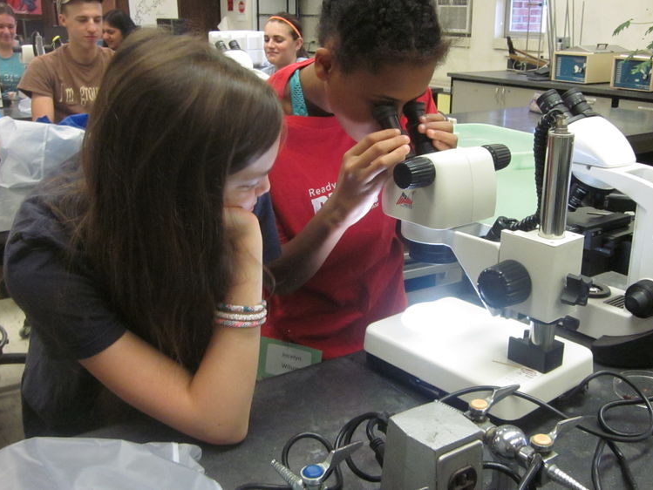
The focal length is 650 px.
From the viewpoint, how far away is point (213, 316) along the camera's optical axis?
81 centimetres

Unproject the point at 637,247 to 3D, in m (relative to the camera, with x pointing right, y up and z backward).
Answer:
(0.43, 0.00, -0.87)

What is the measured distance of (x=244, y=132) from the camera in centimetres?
75

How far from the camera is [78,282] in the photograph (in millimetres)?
772

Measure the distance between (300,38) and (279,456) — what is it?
3334 mm

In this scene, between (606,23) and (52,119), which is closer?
(52,119)

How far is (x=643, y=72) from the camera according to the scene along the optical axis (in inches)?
134

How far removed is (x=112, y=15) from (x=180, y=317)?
12.4 feet

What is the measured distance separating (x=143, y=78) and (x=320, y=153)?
1.65 ft

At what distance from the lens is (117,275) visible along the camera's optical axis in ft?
2.58

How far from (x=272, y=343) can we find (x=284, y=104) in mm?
437

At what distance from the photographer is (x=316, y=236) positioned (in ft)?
3.56

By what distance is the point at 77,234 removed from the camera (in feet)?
2.54

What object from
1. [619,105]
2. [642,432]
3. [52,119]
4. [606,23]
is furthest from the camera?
[606,23]

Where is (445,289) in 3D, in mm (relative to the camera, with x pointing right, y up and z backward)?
(322, -119, -1742)

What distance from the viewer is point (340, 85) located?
1.01 meters

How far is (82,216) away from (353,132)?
48 cm

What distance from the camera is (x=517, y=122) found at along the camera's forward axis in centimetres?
243

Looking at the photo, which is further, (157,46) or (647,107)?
(647,107)

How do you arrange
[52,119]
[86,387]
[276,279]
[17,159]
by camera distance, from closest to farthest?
[86,387], [276,279], [17,159], [52,119]

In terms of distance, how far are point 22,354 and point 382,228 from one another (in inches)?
68.3

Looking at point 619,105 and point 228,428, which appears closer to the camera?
point 228,428

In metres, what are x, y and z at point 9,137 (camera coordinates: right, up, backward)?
(-0.72, 0.25, -1.52)
